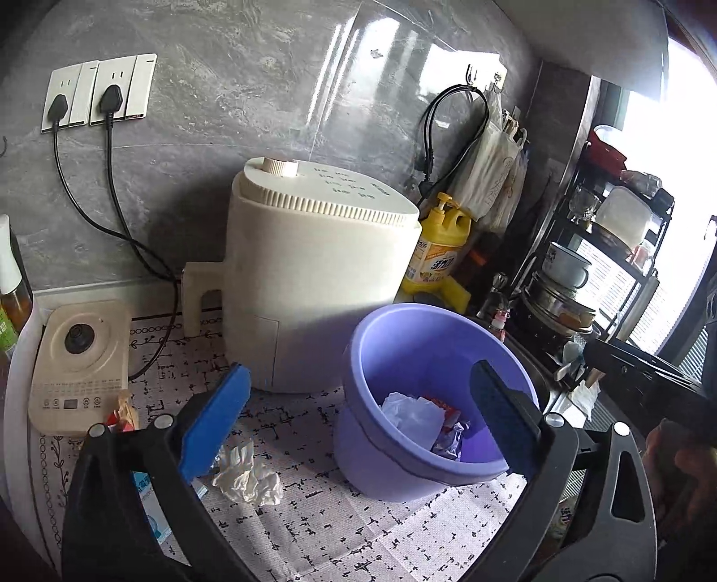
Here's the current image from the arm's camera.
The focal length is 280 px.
Operator: From the camera's point of view, which is nearer: the purple plastic bucket at 430,358 or the cream appliance at 314,278?
Robot: cream appliance
Operator: The crumpled white tissue at 247,475 or the surface at 412,130: which one is nearer the camera?
Robot: crumpled white tissue at 247,475
Operator: What depth would a depth sensor at the camera report for the surface at 153,448 (cm)? Number only.
Robot: 5.1
